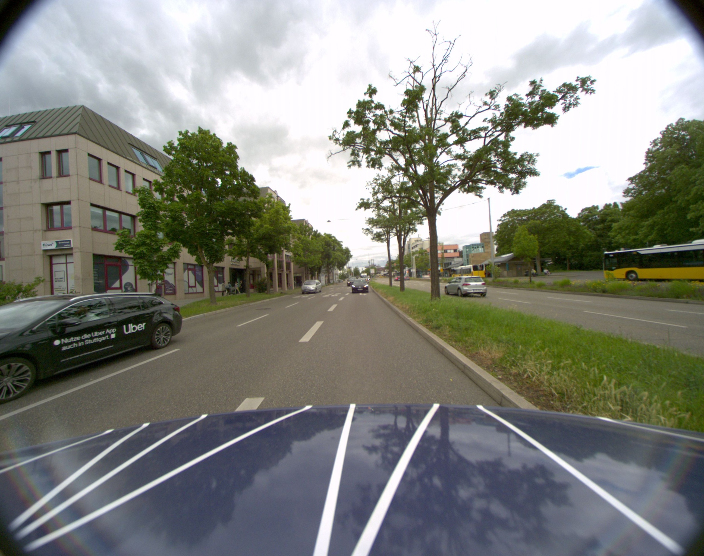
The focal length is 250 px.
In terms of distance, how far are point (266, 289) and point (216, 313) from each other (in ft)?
60.8

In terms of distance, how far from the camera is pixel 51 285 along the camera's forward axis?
624 inches

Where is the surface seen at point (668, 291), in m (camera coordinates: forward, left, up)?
(11.98, -15.29, -0.54)

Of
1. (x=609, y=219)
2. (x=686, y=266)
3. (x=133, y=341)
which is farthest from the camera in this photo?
(x=609, y=219)

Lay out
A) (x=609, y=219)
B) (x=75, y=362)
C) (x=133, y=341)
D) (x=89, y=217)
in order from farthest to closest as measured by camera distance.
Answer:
(x=609, y=219) > (x=89, y=217) > (x=133, y=341) > (x=75, y=362)

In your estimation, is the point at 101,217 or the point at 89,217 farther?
the point at 101,217

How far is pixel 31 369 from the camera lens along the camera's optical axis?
371cm

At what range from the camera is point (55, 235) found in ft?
51.5

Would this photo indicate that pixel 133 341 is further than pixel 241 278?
No

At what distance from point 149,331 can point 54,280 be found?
17.8 metres

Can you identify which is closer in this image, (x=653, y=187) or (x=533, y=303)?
(x=533, y=303)

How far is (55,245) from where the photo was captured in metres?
15.5

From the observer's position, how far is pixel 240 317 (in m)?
12.2

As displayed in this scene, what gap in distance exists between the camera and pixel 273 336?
25.4 ft

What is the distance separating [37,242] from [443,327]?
24384 millimetres

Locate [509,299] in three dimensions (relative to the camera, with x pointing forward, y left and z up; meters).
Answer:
(15.60, -9.85, -1.19)

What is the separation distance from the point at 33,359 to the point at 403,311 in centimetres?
1011

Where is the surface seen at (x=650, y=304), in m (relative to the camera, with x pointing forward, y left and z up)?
(11.66, -14.04, -1.12)

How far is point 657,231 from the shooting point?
23756 mm

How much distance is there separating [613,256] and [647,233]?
12.9ft

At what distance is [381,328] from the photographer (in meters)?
8.09

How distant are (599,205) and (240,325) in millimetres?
76789

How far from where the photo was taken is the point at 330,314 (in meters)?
11.8
